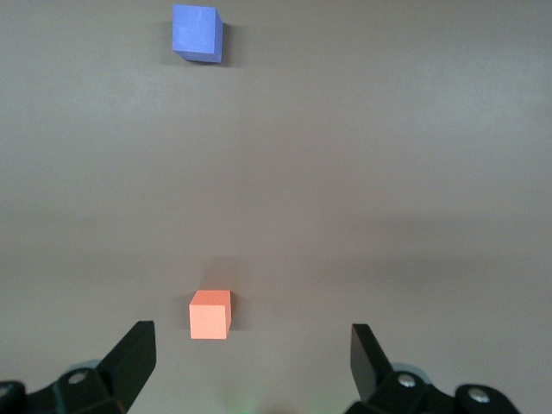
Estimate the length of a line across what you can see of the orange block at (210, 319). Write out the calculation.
Physical size ≈ 8.0 cm
Edges: (210, 291), (210, 338)
Size in the image = 338 - 291 = 47 px
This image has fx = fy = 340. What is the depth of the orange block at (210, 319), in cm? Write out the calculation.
Depth = focal length · physical size / size in the image = 340 · 8.0 / 47 = 57.9 cm
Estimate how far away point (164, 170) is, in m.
0.562
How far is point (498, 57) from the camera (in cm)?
52.6
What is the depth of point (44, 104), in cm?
53.9
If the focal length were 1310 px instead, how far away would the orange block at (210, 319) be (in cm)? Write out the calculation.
Depth = focal length · physical size / size in the image = 1310 · 8.0 / 47 = 223.0 cm
